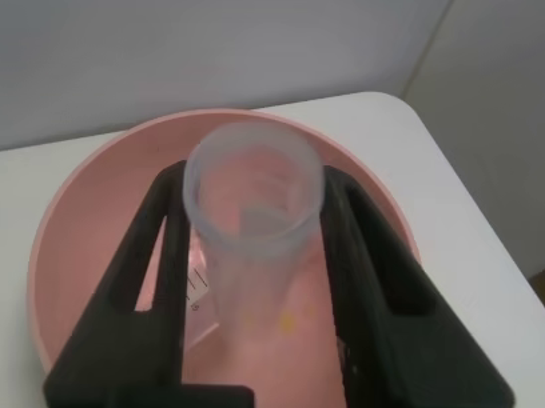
The range from the camera to the surface at x=323, y=27 is 27.4 cm.
A string stretched from the pink bowl at x=62, y=231 to the surface at x=323, y=27 would measure 19.9 cm.
Looking through the camera, the pink bowl at x=62, y=231 is about 16.9 cm away.
From where the picture was taken, the surface at x=482, y=287 is about 26.2 cm away.
